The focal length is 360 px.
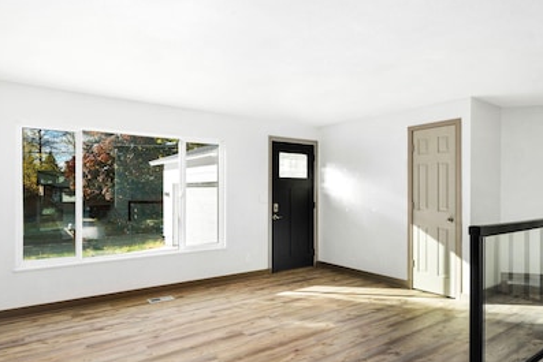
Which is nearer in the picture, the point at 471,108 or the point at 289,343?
the point at 289,343

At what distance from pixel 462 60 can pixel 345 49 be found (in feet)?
3.59

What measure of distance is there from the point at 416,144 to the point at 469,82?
3.98ft

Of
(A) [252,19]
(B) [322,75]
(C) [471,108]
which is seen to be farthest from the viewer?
(C) [471,108]

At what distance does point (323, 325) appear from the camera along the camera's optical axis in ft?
11.5

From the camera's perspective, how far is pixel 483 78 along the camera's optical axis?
381cm

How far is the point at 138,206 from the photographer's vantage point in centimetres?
455

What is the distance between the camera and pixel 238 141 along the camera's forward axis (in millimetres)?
5448

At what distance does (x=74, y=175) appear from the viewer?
4.01 m

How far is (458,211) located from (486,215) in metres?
0.50

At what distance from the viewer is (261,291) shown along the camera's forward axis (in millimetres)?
4698

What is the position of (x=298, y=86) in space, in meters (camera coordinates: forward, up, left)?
(4.00, 1.00, -0.28)

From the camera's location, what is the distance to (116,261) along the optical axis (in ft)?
13.9

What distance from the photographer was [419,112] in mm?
5008

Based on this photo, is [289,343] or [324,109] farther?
[324,109]

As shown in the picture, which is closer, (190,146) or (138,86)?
(138,86)

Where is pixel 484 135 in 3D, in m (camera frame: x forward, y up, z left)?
(4.76, 0.55, -2.64)

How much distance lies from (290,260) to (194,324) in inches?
107

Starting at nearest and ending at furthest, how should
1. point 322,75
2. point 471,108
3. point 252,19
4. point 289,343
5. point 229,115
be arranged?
point 252,19
point 289,343
point 322,75
point 471,108
point 229,115

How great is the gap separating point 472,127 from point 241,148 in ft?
9.83

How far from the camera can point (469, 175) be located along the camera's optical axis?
4.49 meters

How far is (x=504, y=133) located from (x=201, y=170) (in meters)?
4.13

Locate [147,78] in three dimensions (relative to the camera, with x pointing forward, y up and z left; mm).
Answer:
(3597, 1014, 1255)
